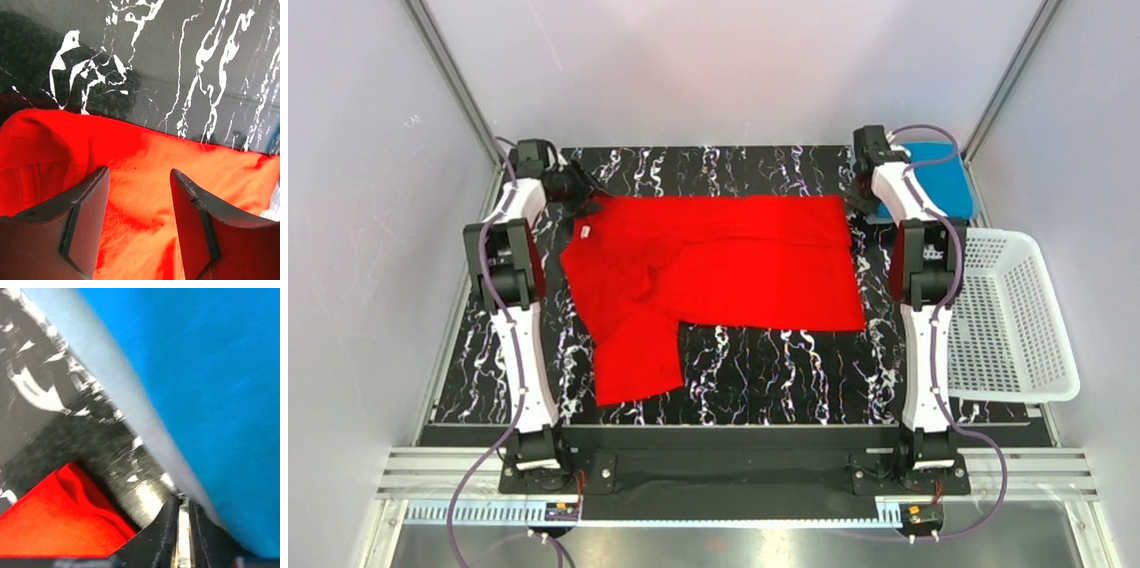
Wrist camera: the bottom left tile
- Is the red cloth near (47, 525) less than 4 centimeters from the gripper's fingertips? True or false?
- false
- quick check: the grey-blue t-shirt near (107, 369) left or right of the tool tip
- left
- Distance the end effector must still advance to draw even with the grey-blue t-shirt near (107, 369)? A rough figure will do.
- 4 centimeters
